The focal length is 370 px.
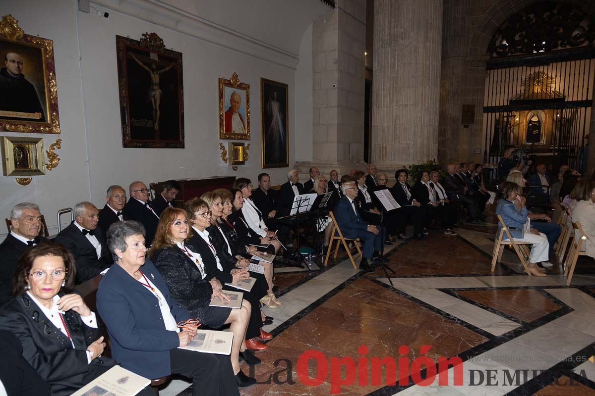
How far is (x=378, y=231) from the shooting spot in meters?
6.09

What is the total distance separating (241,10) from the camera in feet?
27.1

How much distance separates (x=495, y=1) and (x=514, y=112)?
511 centimetres

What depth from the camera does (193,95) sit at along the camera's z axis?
24.7 feet

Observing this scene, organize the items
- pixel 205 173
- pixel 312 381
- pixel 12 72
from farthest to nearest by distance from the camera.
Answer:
pixel 205 173 → pixel 12 72 → pixel 312 381

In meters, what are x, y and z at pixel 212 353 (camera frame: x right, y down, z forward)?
(-0.55, 1.00, 2.40)

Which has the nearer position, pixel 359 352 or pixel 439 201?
pixel 359 352

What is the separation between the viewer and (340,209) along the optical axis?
236 inches

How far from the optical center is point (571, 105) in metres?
14.8

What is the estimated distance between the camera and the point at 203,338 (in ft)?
8.14

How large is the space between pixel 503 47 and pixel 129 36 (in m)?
15.6

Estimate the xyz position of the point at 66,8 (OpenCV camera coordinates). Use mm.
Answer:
(-3273, -2683, 5270)

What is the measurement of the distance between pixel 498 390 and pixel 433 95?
8070 mm

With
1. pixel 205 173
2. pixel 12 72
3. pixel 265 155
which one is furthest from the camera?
pixel 265 155

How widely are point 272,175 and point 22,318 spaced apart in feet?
27.1

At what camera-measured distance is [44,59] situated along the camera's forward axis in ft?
16.5

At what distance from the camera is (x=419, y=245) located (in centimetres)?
739

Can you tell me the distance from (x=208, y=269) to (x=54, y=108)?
12.1 ft

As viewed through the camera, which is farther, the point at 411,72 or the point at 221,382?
the point at 411,72

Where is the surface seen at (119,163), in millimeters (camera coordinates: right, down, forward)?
(-2972, -584, 6227)

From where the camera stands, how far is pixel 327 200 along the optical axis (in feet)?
21.5

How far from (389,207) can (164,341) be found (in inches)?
192

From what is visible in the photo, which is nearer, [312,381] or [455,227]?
[312,381]
